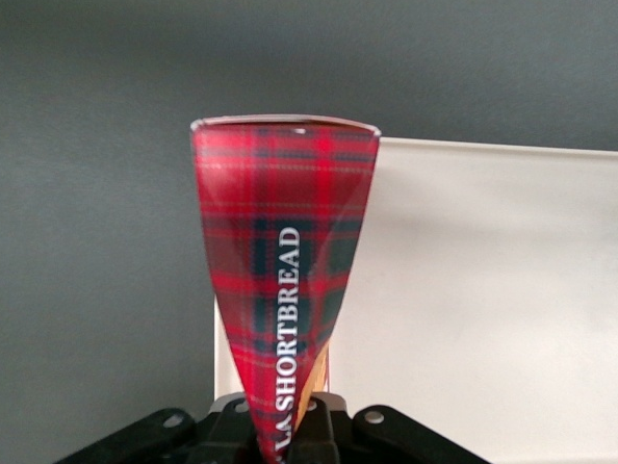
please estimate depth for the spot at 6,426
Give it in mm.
287 mm

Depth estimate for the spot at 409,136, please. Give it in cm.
28.9 cm

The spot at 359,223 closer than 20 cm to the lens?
yes

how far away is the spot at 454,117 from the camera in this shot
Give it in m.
0.291 m

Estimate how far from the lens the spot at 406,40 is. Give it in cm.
28.0 cm

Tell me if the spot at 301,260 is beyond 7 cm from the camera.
yes

